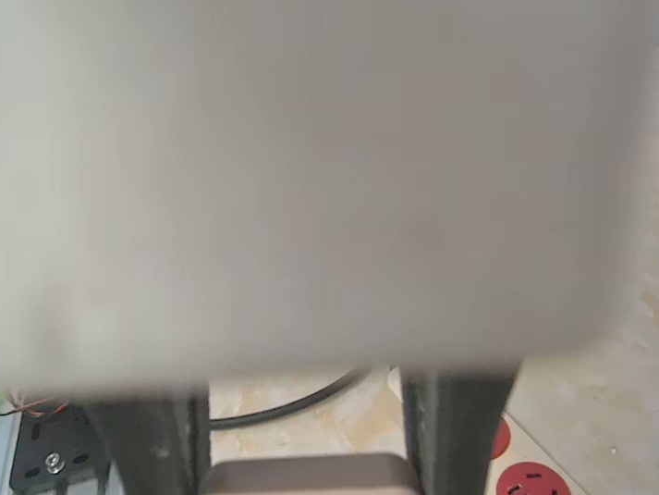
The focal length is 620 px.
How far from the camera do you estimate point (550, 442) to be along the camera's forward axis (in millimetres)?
382

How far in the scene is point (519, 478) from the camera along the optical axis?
0.341 m

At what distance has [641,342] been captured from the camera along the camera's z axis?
0.427 m

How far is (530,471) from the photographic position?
0.343 m

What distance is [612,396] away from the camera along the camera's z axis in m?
0.401
